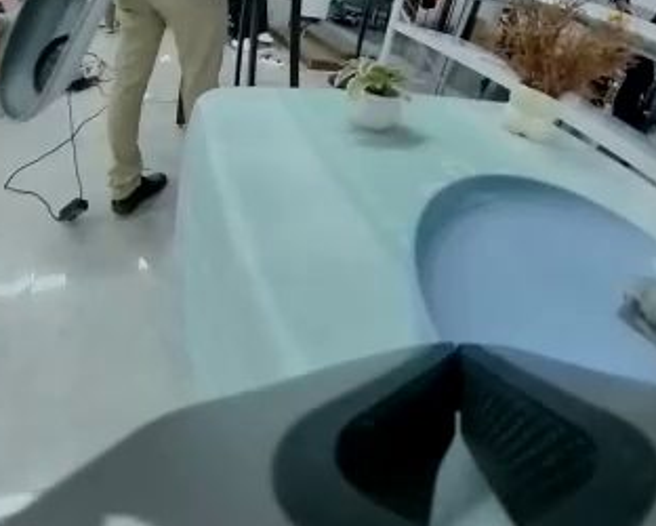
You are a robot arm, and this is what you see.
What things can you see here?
I can see a gripper, a table with a pale green covering, a round blue surface, a potted green plant, a dried brown plant, a person's legs, a black cable and white shelving.
Depth ordering question: the spot at pixel (619, 150) in front of the white shelving rack near (480, 57) relative to the camera?
Yes.
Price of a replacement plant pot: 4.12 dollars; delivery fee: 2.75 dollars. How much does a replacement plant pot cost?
4.12 dollars
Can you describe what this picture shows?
A gripper is held over a table with a pale green covering and a round blue area, with plants on the table and a person in khaki trousers standing nearby.
Please give distance of the white shelving rack near (480, 57) from the spot at pixel (383, 318). No need to be exact.
168 cm.
depth from camera for the spot at pixel (320, 322)
No need to be exact.
17 cm.
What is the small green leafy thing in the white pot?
It is a small potted plant.
Along the viewing direction, how far away is the spot at pixel (570, 3)? No need to be exact.
26 cm.
